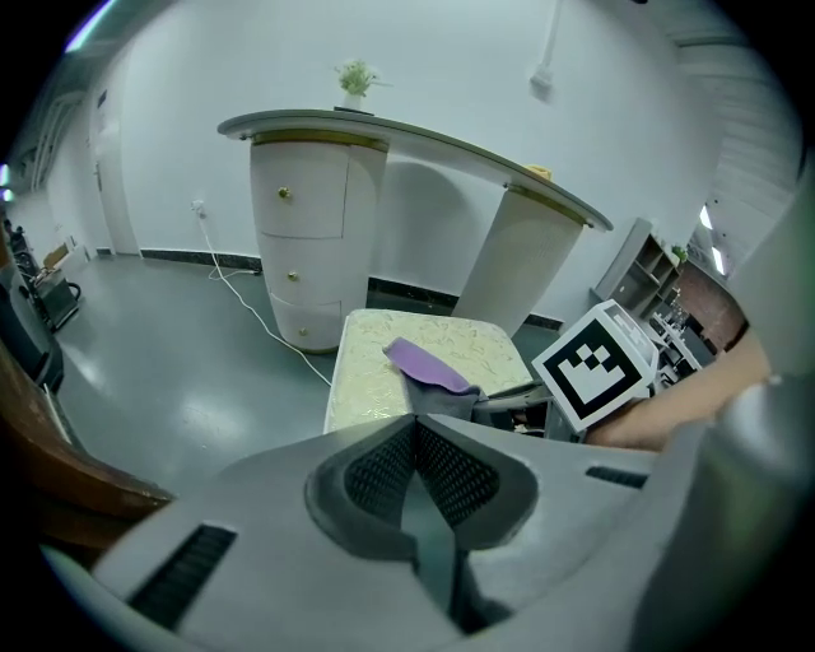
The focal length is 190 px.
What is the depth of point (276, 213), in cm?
36.5
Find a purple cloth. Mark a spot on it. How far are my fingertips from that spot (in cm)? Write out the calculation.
Where the fingertips would meet: pixel (423, 412), depth ≈ 11.0 cm
Purple cloth: pixel (411, 358), depth ≈ 26.5 cm
Ahead = object depth − fingertip depth = 26.5 − 11.0 = 15.5 cm
Right of the fingertips ≈ -0.5 cm
Down from the fingertips ≈ -0.5 cm
Distance = √(ahead² + right² + down²) = √(15.5² + (-0.5)² + (-0.5)²) = 15.5 cm
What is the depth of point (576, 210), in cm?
36.6
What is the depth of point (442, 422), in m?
0.097
